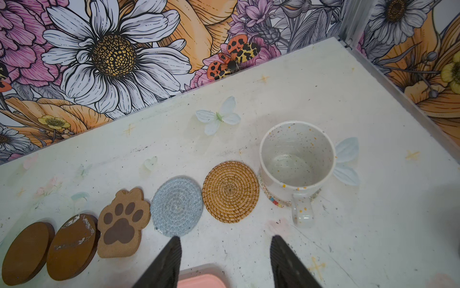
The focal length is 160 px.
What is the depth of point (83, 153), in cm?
43.4
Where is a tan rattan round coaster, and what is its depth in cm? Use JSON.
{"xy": [230, 192], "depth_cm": 29.7}
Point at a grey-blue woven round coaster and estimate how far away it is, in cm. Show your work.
Location: (176, 207)
Edges: (150, 210), (203, 202)
Span in pixels = √((203 - 150)² + (210 - 202)²) = 54 px
Real span ≈ 10.8 cm
Distance from the camera = focal length · real span / span in pixels = 160 · 10.8 / 54 = 32.0 cm
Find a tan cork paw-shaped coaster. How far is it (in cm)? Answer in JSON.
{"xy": [122, 221], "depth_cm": 31.7}
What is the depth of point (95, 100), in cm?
44.1
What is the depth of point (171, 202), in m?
0.31
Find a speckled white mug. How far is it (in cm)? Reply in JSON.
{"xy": [296, 159], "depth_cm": 28.4}
